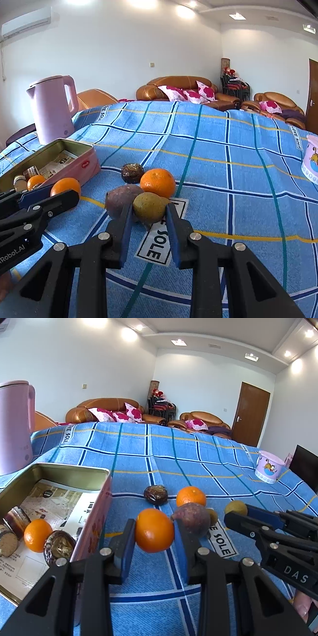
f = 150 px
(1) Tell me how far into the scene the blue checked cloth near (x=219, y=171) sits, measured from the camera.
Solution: 0.245 m.
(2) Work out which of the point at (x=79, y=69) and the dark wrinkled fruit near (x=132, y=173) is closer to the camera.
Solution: The dark wrinkled fruit near (x=132, y=173).
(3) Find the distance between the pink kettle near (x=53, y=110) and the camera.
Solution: 0.356 m.
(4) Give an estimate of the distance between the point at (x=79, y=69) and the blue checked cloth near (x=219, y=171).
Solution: 2.390 m.
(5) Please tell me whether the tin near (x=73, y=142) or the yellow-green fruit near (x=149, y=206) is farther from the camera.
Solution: The tin.
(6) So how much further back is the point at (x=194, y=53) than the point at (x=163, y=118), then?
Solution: 2.398 m.
